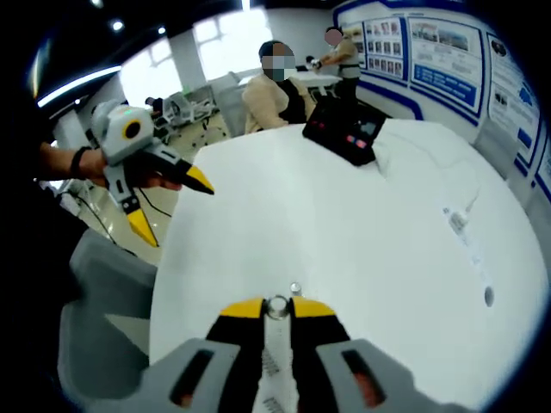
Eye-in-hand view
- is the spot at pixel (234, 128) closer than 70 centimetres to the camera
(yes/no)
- no
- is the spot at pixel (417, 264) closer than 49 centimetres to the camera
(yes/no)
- yes
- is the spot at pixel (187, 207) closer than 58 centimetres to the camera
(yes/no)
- yes
